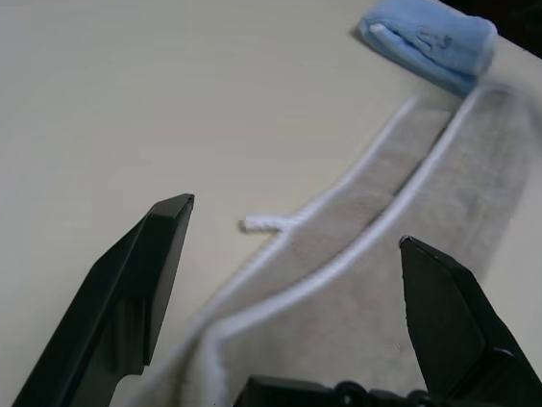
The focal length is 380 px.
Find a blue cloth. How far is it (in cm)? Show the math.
Location: (440, 43)
Edges: (373, 8), (489, 66)
Size in the image = sqrt((489 - 373)^2 + (66 - 8)^2) = 130 px
Physical size ≈ 14.1 cm
Depth = focal length * physical size / size in the image = 380 * 14.1 / 130 = 41.2 cm
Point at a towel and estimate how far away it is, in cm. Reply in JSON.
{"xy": [322, 320], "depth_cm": 22.7}
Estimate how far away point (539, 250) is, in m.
0.316
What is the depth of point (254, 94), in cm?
33.8
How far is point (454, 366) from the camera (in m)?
0.089
